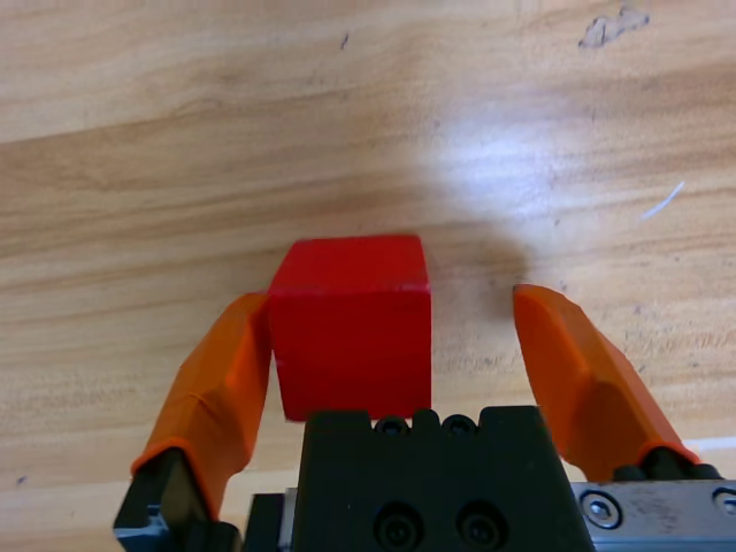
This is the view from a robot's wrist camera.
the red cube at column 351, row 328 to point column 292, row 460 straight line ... 10.1 centimeters
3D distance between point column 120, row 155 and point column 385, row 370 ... 10.4 centimeters
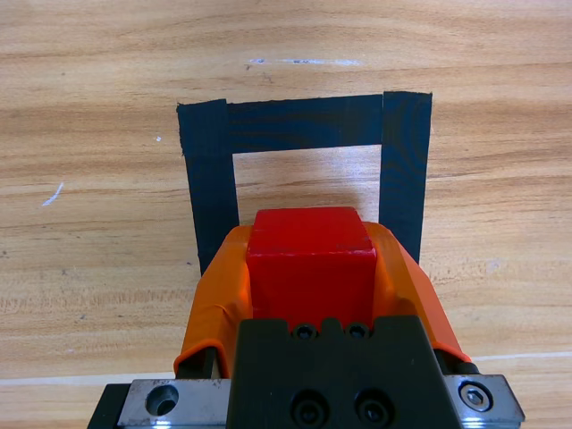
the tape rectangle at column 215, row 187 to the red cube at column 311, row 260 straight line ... 6.3 centimeters
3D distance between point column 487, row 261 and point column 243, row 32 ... 14.7 centimeters
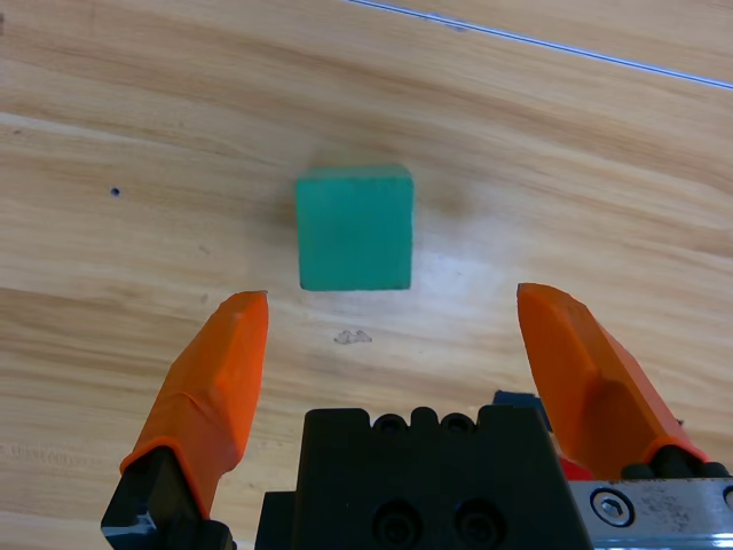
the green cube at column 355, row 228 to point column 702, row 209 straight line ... 15.6 centimeters
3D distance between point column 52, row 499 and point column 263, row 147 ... 23.1 centimeters
